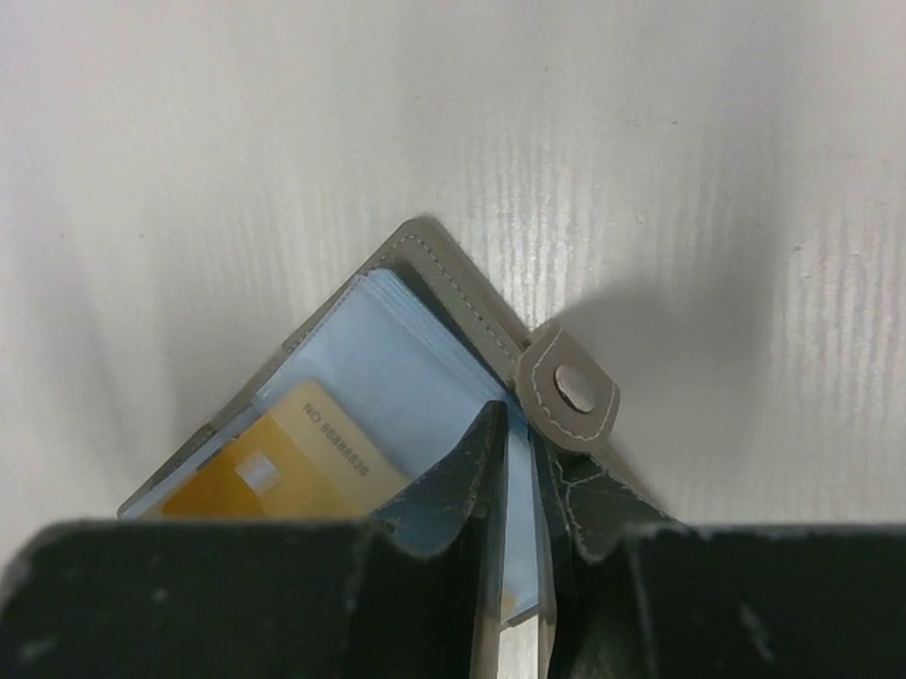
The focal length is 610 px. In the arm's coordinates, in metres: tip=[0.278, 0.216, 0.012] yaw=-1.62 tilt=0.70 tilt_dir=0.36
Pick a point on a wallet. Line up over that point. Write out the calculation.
Wallet: at (354, 409)
Going straight down, the gripper lands at: (528, 399)
Offset right in the image ~ -0.052 m
Offset up in the image ~ -0.008 m
Image right, in the arm's axes = (cos(yaw), sin(yaw)) = (cos(-1.62), sin(-1.62)) = (-0.049, -0.999)
Image up, in the arm's axes = (-sin(yaw), cos(yaw)) = (0.999, -0.049)
Move = offset right * image right + offset up * image up = -0.052 * (-0.049, -0.999) + (-0.008) * (0.999, -0.049) = (-0.005, 0.052) m
Goal = tip + move = (0.278, 0.216) + (-0.005, 0.052) = (0.273, 0.268) m
Length of the move = sqrt((-0.005)**2 + 0.052**2) = 0.052 m
Lined up to begin with (within 0.02 m)? 0.052 >= 0.02, so no
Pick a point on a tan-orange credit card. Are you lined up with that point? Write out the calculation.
Tan-orange credit card: at (300, 467)
Going straight down, the gripper lands at: (528, 399)
Offset right in the image ~ -0.069 m
Offset up in the image ~ -0.026 m
Image right, in the arm's axes = (cos(yaw), sin(yaw)) = (cos(-1.62), sin(-1.62)) = (-0.049, -0.999)
Image up, in the arm's axes = (-sin(yaw), cos(yaw)) = (0.999, -0.049)
Move = offset right * image right + offset up * image up = -0.069 * (-0.049, -0.999) + (-0.026) * (0.999, -0.049) = (-0.023, 0.070) m
Goal = tip + move = (0.278, 0.216) + (-0.023, 0.070) = (0.255, 0.286) m
Length of the move = sqrt((-0.023)**2 + 0.070**2) = 0.074 m
Lined up (within 0.02 m)? 0.074 >= 0.02, so no
